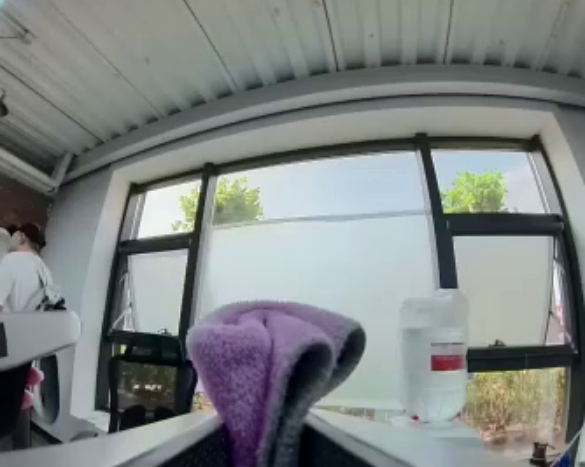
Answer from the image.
### Are the camera and the point at [438, 62] separated by more than 0.7 metres? Reply YES or NO.
YES.

### What's the range from the camera to the point at [111, 350], in m?
1.85

### I'd like the distance from the camera to the point at [408, 334]. In m, please.
0.87

### What's the distance to the point at [72, 380] from the camera position, in m?
1.49

### What's the depth to the point at [191, 230], in m?
2.08

### I'd like the distance from the camera to the point at [415, 109]. In m, please.
1.60

### Looking at this photo, what's the depth of the point at [368, 268], in m?
1.61

